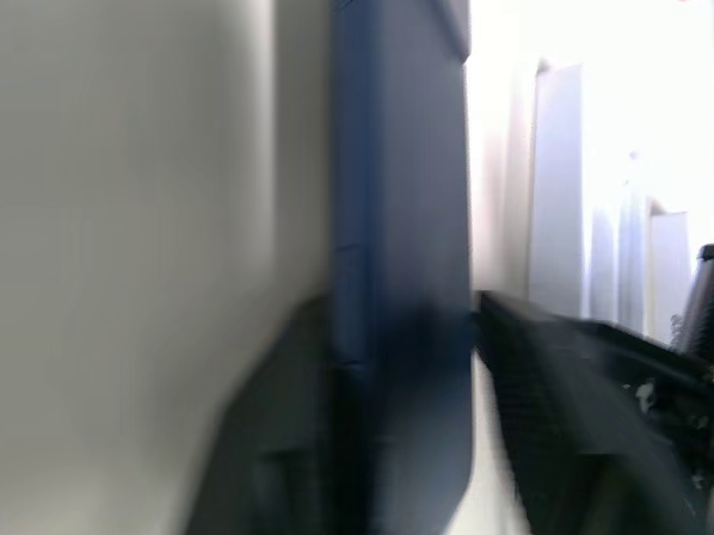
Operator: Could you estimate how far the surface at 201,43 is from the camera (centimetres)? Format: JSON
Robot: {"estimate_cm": 8.6}
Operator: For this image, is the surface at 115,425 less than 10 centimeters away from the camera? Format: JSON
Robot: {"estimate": true}
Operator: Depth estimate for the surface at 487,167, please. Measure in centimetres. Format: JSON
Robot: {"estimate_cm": 17.0}
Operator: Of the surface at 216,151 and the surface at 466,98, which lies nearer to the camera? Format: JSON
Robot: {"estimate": "surface at 216,151"}
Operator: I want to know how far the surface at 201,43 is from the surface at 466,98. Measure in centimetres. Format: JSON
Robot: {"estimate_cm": 7.8}
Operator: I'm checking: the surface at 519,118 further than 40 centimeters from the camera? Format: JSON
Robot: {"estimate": false}
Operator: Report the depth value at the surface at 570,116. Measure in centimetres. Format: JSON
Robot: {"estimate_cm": 19.5}
